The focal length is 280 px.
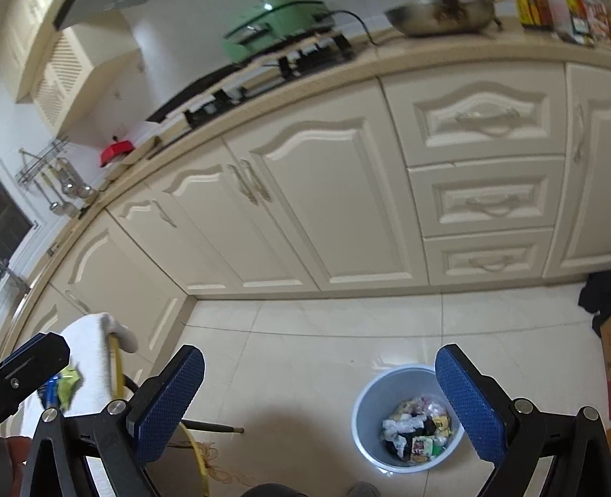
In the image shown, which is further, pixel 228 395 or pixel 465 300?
pixel 228 395

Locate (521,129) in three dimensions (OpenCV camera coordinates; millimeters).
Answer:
(445, -258, 414)

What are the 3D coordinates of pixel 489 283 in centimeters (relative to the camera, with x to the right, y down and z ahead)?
(62.2, 10.9, 79.3)

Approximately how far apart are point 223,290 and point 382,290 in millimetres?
735

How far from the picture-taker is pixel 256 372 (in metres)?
1.012

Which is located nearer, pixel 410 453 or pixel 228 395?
pixel 410 453

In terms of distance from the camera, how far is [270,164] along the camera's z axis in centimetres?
68.5

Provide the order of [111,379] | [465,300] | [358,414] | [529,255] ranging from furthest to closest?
[465,300] > [529,255] > [358,414] > [111,379]

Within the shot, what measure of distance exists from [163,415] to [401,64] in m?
0.572

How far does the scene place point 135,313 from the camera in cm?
111.8

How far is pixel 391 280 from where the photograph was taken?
90.3 cm

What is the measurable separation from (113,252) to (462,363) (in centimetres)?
133.9

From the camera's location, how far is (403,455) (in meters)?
0.547

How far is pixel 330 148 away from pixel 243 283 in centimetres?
76.3

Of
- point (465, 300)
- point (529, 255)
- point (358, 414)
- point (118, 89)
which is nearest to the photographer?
point (358, 414)

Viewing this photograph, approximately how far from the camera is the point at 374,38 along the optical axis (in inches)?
27.75

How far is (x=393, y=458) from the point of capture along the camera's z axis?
1.811 feet

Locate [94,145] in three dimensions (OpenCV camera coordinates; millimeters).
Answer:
(-1423, -718, 1396)

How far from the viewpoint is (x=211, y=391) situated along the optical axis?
3.362ft

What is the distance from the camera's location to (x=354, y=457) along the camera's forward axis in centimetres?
64.8

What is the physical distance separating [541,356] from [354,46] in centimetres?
111.3

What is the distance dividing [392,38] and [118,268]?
4.532ft

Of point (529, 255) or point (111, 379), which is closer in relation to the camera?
point (111, 379)
